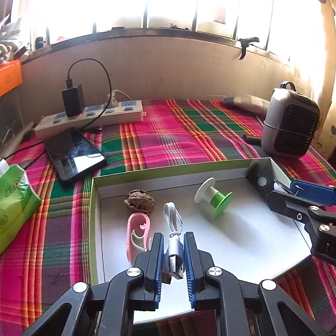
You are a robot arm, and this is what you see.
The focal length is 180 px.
1. The walnut at (x=139, y=201) width? Tell me briefly.
Just about 3.2 cm.
2. which of the power strip at (x=88, y=117) and the phone at (x=75, y=155) does the camera see from farther away
Answer in a sentence.
The power strip sits farther back.
3. Tell me the distance between the camera and the walnut at (x=139, y=201). Tell me briefly.
Somewhere near 17.0 cm.
